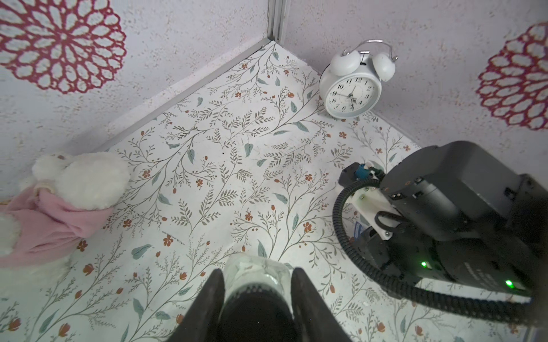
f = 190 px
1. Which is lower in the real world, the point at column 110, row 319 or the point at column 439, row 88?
the point at column 110, row 319
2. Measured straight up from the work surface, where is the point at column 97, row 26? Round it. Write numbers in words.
fifteen centimetres
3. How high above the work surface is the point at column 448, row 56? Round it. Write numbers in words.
eleven centimetres
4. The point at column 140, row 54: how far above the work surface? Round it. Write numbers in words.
nine centimetres
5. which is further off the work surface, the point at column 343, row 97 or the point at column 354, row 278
the point at column 343, row 97
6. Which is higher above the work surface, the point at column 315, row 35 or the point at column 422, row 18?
the point at column 422, row 18
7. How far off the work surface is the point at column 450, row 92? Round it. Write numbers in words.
six centimetres
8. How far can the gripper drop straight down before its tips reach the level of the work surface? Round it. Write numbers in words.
twenty-three centimetres
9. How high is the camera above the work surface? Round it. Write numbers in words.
thirty-four centimetres
